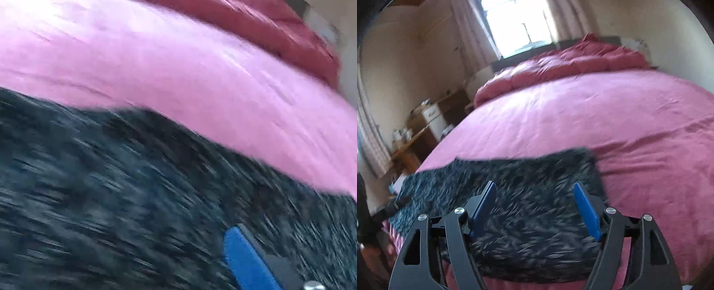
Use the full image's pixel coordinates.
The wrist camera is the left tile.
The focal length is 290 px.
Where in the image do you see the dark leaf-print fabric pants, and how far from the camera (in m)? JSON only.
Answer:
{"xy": [63, 210], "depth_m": 0.175}

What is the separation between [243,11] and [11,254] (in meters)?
1.290

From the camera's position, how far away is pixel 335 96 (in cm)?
116.8

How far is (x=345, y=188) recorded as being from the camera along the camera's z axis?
0.438 metres

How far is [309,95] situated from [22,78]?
843 millimetres

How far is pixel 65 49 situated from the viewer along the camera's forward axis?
1.263 feet

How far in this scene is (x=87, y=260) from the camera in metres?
0.159

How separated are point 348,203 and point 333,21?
2464 mm

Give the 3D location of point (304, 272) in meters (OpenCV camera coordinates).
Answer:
(0.129, 0.119, 0.241)

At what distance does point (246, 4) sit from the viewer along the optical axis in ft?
4.653

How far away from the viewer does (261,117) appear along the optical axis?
48.8 centimetres

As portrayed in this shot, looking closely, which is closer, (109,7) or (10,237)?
(10,237)

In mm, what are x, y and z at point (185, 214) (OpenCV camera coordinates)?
(7, 56, 229)

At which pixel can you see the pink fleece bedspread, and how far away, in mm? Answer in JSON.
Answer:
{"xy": [110, 52], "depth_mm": 433}

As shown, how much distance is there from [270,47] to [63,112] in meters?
1.201

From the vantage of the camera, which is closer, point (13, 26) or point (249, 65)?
point (13, 26)

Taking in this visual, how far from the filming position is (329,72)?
1392mm

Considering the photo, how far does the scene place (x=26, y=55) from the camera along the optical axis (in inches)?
12.98

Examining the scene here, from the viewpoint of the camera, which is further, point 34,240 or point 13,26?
point 13,26
